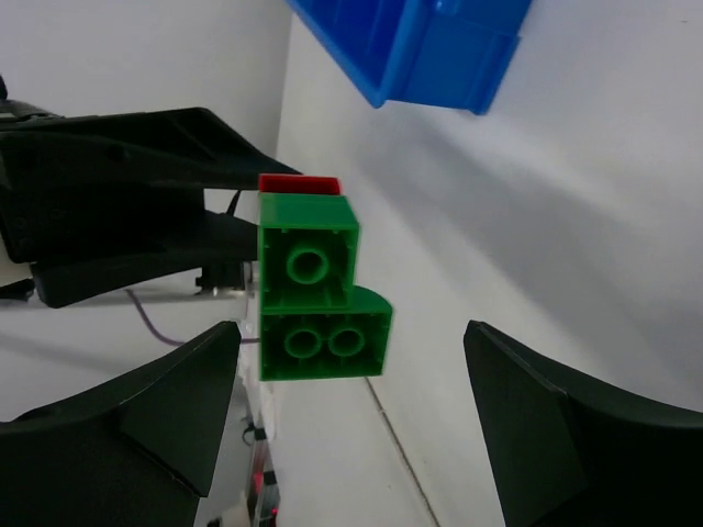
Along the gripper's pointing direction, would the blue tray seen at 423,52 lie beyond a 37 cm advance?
No.
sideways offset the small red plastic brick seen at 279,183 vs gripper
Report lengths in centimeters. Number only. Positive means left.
2.7
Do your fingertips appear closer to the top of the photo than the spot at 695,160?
No.
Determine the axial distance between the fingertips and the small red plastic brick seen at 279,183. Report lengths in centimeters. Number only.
4.9
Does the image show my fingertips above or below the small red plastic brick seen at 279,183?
Below.
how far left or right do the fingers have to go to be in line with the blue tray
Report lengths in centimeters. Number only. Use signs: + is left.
-4.2
